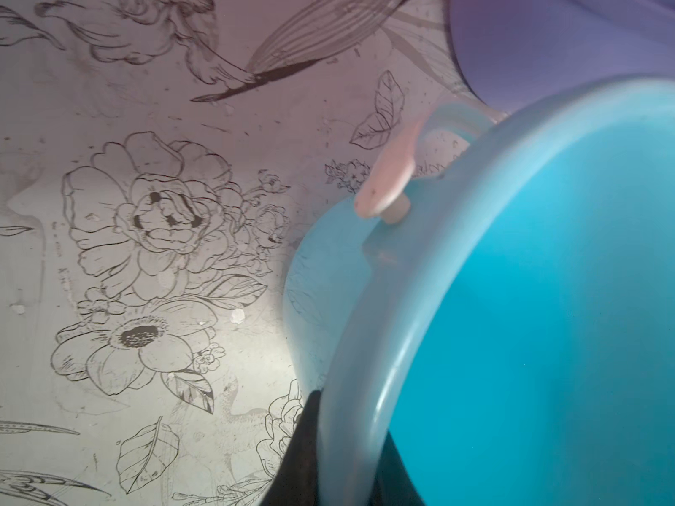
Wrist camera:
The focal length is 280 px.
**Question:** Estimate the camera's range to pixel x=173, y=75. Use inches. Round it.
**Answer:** 7

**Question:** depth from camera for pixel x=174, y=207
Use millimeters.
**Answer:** 199

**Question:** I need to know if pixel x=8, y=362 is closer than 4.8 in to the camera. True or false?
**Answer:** False

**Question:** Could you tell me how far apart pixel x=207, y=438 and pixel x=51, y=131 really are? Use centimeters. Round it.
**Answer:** 23

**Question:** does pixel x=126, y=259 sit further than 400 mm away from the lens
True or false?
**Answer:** False

